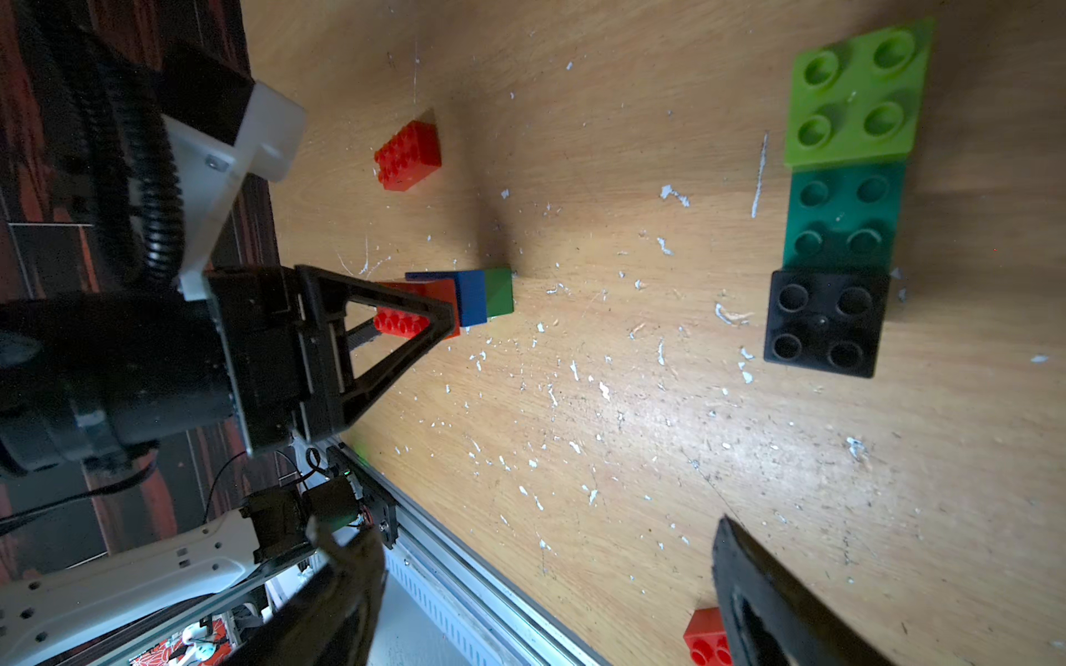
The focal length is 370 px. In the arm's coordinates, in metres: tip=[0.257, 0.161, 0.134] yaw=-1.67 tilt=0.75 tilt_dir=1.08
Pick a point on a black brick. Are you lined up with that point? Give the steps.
Black brick: at (825, 323)
Spot straight below the gripper: (707, 397)
Offset right in the image ≈ 0.046 m
Offset up in the image ≈ 0.047 m
Image right, in the arm's axes = (cos(yaw), sin(yaw)) = (cos(-1.67), sin(-1.67)) = (-0.099, -0.995)
Image up, in the arm's axes = (-sin(yaw), cos(yaw)) = (0.995, -0.099)
Move = offset right × image right + offset up × image up = 0.046 × (-0.099, -0.995) + 0.047 × (0.995, -0.099) = (0.042, -0.050) m
New position = tip + move = (0.257, 0.161) + (0.042, -0.050) = (0.299, 0.111) m
Distance to move = √(0.042² + (-0.050)²) = 0.065 m
Lined up (within 0.02 m)? 0.065 ≥ 0.02, so no
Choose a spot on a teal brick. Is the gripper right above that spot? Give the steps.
Teal brick: at (842, 217)
Spot straight below the gripper: (707, 397)
Offset right in the image ≈ 0.044 m
Offset up in the image ≈ 0.079 m
Image right, in the arm's axes = (cos(yaw), sin(yaw)) = (cos(-1.67), sin(-1.67)) = (-0.099, -0.995)
Image up, in the arm's axes = (-sin(yaw), cos(yaw)) = (0.995, -0.099)
Move = offset right × image right + offset up × image up = 0.044 × (-0.099, -0.995) + 0.079 × (0.995, -0.099) = (0.074, -0.052) m
New position = tip + move = (0.257, 0.161) + (0.074, -0.052) = (0.331, 0.109) m
Distance to move = √(0.074² + (-0.052)²) = 0.090 m
Lined up (within 0.02 m)? 0.090 ≥ 0.02, so no
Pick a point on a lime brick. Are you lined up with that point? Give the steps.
Lime brick: at (856, 98)
Spot straight below the gripper: (707, 397)
Offset right in the image ≈ 0.045 m
Offset up in the image ≈ 0.109 m
Image right, in the arm's axes = (cos(yaw), sin(yaw)) = (cos(-1.67), sin(-1.67)) = (-0.099, -0.995)
Image up, in the arm's axes = (-sin(yaw), cos(yaw)) = (0.995, -0.099)
Move = offset right × image right + offset up × image up = 0.045 × (-0.099, -0.995) + 0.109 × (0.995, -0.099) = (0.104, -0.056) m
New position = tip + move = (0.257, 0.161) + (0.104, -0.056) = (0.361, 0.105) m
Distance to move = √(0.104² + (-0.056)²) = 0.118 m
Lined up (within 0.02 m)? 0.118 ≥ 0.02, so no
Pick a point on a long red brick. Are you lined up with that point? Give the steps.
Long red brick: at (409, 151)
Spot straight below the gripper: (707, 397)
Offset right in the image ≈ -0.235 m
Offset up in the image ≈ 0.138 m
Image right, in the arm's axes = (cos(yaw), sin(yaw)) = (cos(-1.67), sin(-1.67)) = (-0.099, -0.995)
Image up, in the arm's axes = (-sin(yaw), cos(yaw)) = (0.995, -0.099)
Move = offset right × image right + offset up × image up = -0.235 × (-0.099, -0.995) + 0.138 × (0.995, -0.099) = (0.161, 0.220) m
New position = tip + move = (0.257, 0.161) + (0.161, 0.220) = (0.418, 0.381) m
Distance to move = √(0.161² + 0.220²) = 0.273 m
Lined up (within 0.02 m)? 0.273 ≥ 0.02, so no
